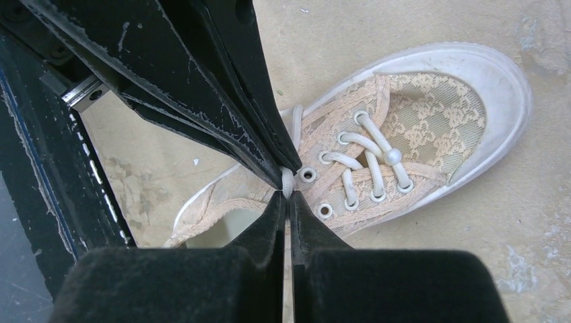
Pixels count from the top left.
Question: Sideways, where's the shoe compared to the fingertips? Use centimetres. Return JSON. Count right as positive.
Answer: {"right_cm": 7.4}

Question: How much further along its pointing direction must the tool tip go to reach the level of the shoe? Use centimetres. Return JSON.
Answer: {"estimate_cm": 4.7}

